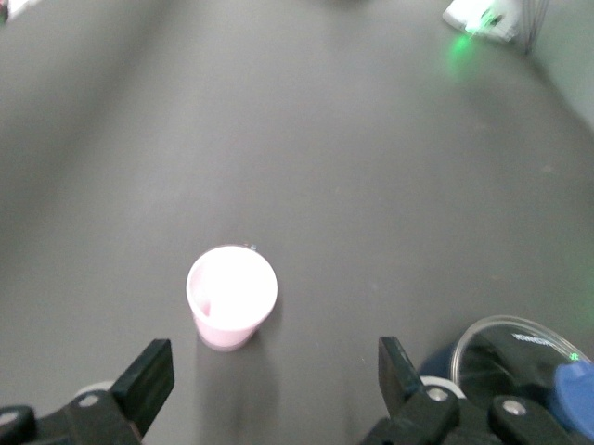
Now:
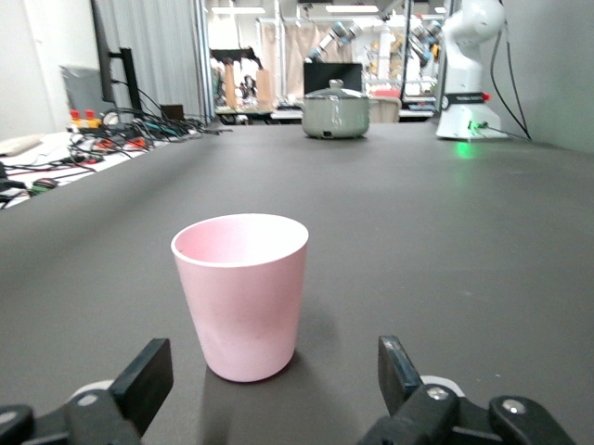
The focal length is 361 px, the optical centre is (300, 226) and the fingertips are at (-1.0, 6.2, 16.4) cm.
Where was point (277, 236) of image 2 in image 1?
[254, 284]
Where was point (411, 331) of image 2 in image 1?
[330, 319]
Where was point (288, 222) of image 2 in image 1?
[262, 264]
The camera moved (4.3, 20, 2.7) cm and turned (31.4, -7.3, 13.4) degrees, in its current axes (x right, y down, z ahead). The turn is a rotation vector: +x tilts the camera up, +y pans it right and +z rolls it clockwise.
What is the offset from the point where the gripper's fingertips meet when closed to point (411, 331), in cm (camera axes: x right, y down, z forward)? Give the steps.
In image 1: (330, 319)
Lens distortion: small
With the camera's turn undone = (330, 319) rotated by (-31.4, 7.3, -13.4) degrees = (459, 580)
Disparity in y = 580 - 331 = 249 px
Pixels from centre = 580 - 226 = 354 px
Depth = (focal length × move down - pixels from centre × move ahead) / disparity = (361 × 20 - 354 × 2.7) / 249 = (7220 - 955.8) / 249 = 6264.2 / 249 = 25.2 cm
Right of the camera = (x - centre x) × depth / focal length = (411 - 300) × 25.2 / 361 = 7.7 cm
Down from the camera = (y - centre y) × depth / focal length = (331 - 226) × 25.2 / 361 = 7.3 cm
Offset = (right, down, depth) - fingertips = (7.7, 7.3, 25.2) - (-1.0, 6.2, 16.4) = (8.7, 1.1, 8.8) cm
Between the fingers? no
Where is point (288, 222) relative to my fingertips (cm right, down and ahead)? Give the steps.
In image 1: (262, 264)
Lens distortion: small
With the camera's turn undone = (262, 264) rotated by (-31.4, 7.3, -13.4) degrees = (345, 504)
Disparity in y = 504 - 222 = 282 px
Pixels from centre = 504 - 226 = 278 px
Depth = (focal length × move down - pixels from centre × move ahead) / disparity = (361 × 20 - 278 × 2.7) / 282 = (7220 - 750.6) / 282 = 6469.4 / 282 = 22.9 cm
Right of the camera = (x - centre x) × depth / focal length = (288 - 300) × 22.9 / 361 = -0.8 cm
Down from the camera = (y - centre y) × depth / focal length = (222 - 226) × 22.9 / 361 = -0.3 cm
Offset = (right, down, depth) - fingertips = (-0.8, -0.3, 22.9) - (-1.0, 6.2, 16.4) = (0.2, -6.5, 6.5) cm
Between the fingers? no
